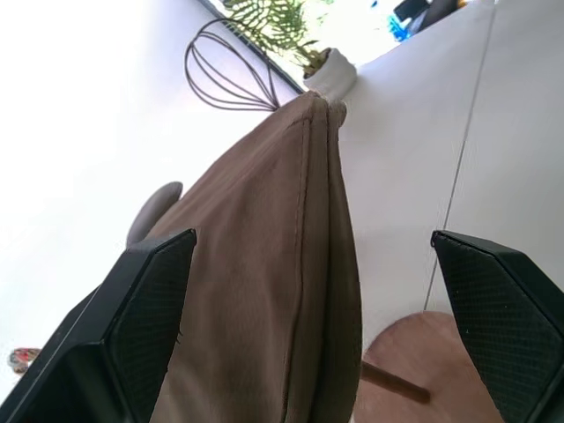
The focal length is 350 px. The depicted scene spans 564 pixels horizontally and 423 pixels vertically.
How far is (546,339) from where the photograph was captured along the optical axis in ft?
0.199

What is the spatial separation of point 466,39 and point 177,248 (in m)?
0.576

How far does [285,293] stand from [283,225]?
23mm

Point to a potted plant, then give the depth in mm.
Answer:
(328, 70), 675 mm

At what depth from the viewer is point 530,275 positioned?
7.0 centimetres

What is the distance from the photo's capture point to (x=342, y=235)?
0.328 feet

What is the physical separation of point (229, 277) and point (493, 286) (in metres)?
0.079

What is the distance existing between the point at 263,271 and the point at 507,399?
68mm

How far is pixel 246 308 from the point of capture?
106mm

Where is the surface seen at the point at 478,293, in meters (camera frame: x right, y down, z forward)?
(0.047, 0.019, 0.082)

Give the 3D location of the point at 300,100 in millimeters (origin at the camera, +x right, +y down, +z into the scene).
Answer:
(8, -47, 143)

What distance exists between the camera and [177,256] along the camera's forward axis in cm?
8.9

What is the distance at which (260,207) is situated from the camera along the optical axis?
0.127 metres

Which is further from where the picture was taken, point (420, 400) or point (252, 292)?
point (420, 400)

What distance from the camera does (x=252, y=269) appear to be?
113 mm

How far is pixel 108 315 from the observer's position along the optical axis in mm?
60

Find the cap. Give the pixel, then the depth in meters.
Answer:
(265, 263), 0.110 meters

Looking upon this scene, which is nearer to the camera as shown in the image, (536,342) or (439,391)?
(536,342)

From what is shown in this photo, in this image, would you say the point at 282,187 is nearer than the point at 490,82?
Yes
